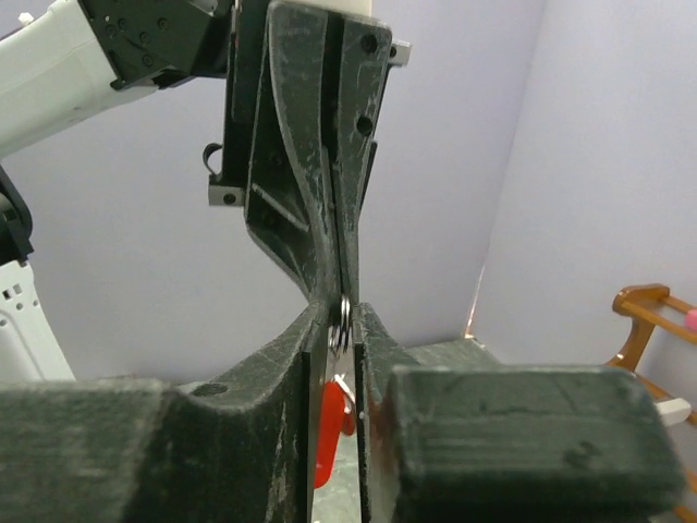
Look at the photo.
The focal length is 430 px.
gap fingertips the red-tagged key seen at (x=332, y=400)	3.2 centimeters
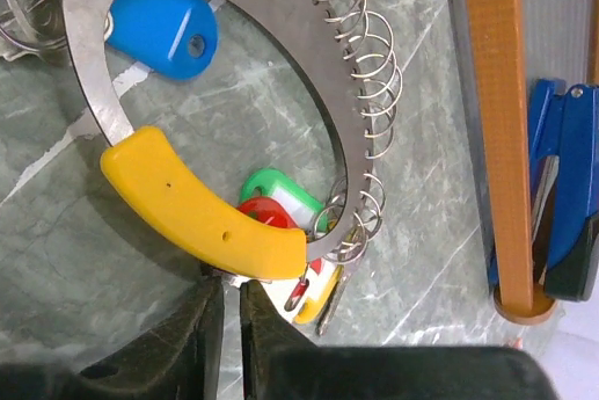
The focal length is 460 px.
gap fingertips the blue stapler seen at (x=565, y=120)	26.7 centimeters
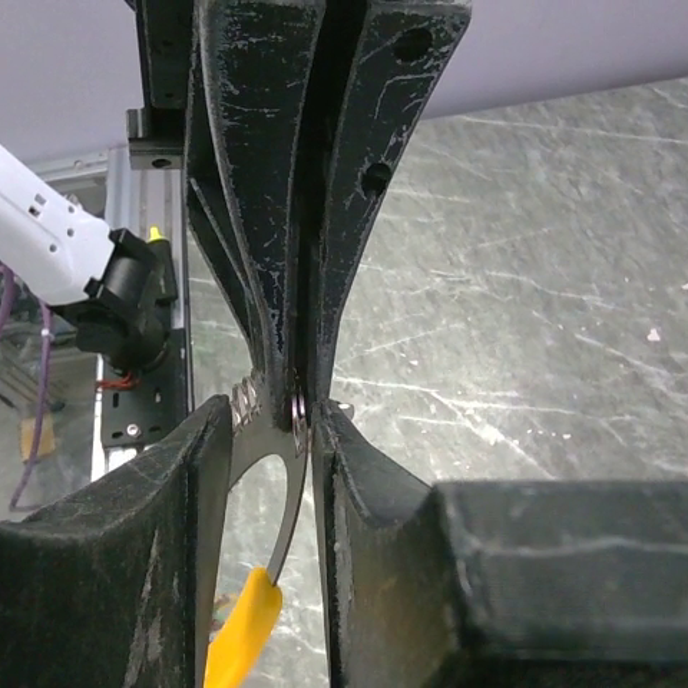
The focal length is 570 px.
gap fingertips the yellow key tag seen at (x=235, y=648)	6.6 centimeters
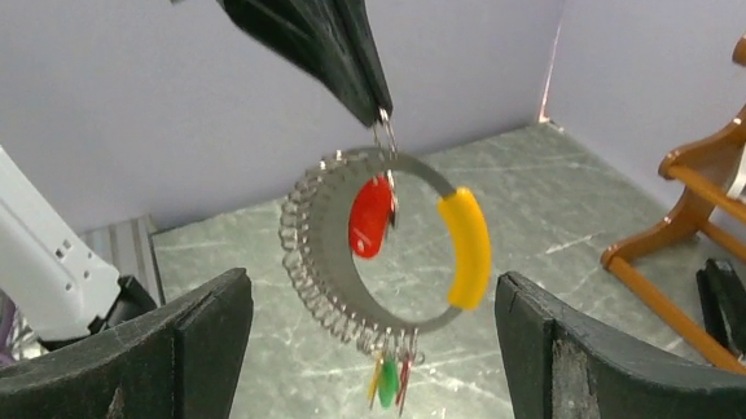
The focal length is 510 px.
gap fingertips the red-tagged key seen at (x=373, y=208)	7.2 centimeters
